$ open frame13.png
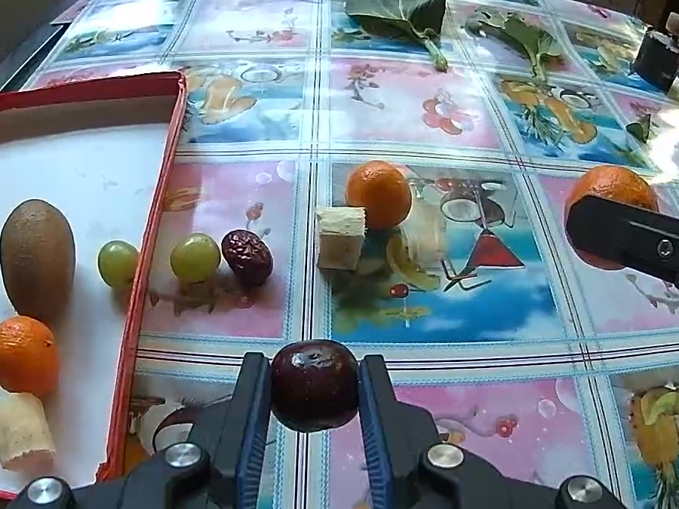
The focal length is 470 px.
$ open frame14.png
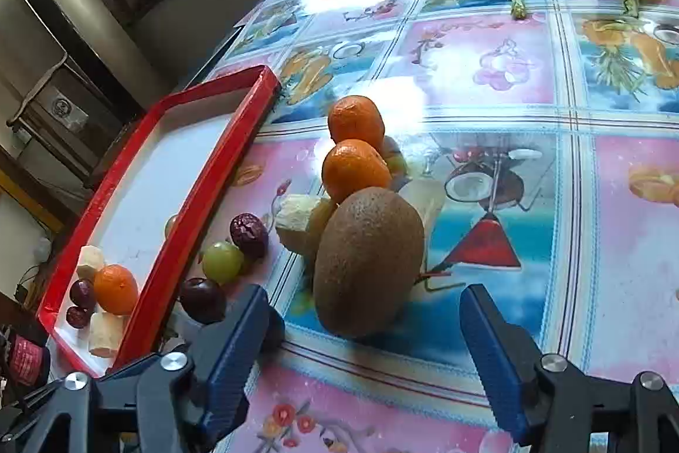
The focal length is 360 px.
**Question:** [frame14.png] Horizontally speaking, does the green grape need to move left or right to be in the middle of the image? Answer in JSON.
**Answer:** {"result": "right"}

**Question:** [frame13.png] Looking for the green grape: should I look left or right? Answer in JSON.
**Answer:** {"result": "left"}

